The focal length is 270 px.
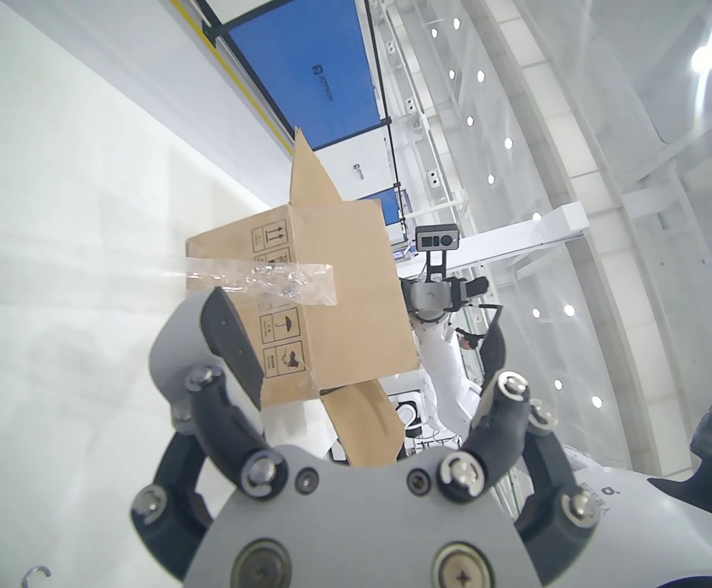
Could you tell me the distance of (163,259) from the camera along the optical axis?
0.320 metres

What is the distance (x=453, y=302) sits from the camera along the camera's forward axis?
365 mm

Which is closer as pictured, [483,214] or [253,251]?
[253,251]

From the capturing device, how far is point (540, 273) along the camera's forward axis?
6630 mm

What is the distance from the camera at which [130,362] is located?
0.831 feet

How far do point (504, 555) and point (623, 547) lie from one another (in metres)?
0.465

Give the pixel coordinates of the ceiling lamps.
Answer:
(508, 143)

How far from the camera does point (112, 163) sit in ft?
0.913

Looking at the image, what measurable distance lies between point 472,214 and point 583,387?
16.275 feet

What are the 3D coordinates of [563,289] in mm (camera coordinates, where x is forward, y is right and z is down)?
(6369, 4897, -113)

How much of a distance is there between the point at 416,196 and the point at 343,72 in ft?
14.633

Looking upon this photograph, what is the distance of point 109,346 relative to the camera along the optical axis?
238 mm

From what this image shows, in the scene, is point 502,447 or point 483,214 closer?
point 502,447

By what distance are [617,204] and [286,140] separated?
654.3 cm

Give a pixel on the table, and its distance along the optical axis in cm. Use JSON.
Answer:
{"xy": [83, 361], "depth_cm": 21.4}

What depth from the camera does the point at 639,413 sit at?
17.089 ft

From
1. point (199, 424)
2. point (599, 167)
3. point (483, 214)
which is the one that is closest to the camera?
point (199, 424)

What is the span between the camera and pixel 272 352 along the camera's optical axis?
0.300 metres

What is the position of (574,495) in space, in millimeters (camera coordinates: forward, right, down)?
(61, 52, 50)
